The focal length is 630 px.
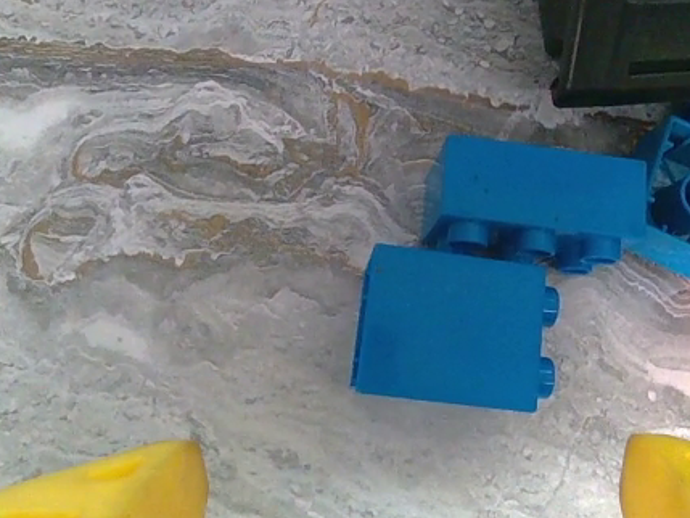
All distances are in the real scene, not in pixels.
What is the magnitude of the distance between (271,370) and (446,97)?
0.089 m

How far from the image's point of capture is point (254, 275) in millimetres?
166

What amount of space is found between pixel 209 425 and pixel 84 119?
8.6 centimetres

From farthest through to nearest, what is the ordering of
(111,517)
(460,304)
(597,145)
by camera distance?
(597,145), (460,304), (111,517)

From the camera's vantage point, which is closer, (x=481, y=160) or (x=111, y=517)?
(x=111, y=517)

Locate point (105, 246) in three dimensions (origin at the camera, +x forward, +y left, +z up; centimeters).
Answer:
(16.6, 6.0, 0.3)

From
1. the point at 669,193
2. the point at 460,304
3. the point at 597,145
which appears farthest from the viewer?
the point at 597,145

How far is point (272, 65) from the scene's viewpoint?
176 mm

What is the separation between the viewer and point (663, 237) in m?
0.147

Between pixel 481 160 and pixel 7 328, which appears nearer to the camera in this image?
pixel 481 160

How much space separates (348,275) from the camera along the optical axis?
166 mm

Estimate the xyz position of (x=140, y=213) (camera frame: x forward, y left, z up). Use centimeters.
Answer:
(16.8, 5.2, 1.2)

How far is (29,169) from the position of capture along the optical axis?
16.9 centimetres

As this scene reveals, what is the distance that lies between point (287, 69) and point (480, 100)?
5.5 cm

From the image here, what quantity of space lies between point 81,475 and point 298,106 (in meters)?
0.117

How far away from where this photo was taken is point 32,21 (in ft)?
0.578

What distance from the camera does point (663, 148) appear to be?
0.151 m

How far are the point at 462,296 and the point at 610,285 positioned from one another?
0.058 meters

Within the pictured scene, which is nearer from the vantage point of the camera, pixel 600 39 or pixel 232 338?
pixel 600 39

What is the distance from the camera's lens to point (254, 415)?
159mm

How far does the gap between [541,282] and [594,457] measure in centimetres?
5.7

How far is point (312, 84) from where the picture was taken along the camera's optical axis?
17.6 cm

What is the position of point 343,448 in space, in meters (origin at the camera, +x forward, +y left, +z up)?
(0.159, 0.000, -0.047)
